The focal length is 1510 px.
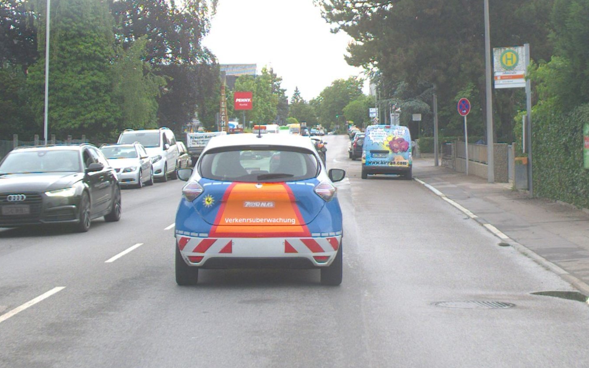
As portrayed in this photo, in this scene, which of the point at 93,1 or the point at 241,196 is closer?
the point at 241,196

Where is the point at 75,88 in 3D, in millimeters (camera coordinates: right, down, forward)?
(-9006, -3895, 61872)

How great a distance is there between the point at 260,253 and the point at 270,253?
98mm

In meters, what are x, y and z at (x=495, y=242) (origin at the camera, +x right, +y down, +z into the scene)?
(2.86, 0.84, 21.45)

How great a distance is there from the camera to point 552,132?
1310 inches

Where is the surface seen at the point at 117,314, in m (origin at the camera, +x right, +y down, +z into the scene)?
(-1.49, 1.09, 12.74)

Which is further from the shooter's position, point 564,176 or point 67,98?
point 67,98

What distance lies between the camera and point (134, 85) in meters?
63.5

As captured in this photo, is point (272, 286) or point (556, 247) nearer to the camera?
point (272, 286)

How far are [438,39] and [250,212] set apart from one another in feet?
132

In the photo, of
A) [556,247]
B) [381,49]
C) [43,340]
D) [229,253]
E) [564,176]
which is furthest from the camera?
[381,49]

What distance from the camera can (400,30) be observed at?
54.7m

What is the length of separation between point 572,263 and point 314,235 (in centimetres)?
480

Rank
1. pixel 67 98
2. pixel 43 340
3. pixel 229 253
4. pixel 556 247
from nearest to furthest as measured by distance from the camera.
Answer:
pixel 43 340
pixel 229 253
pixel 556 247
pixel 67 98

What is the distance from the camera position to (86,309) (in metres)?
13.1

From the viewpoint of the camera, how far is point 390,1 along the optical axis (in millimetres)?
55324

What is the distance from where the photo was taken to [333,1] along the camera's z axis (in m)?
57.1

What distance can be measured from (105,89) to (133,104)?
1.60 metres

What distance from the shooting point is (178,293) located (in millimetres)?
14426

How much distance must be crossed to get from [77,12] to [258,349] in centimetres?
5333

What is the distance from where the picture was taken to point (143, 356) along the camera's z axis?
414 inches

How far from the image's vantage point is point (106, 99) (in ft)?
205

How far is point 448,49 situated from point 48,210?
102 ft
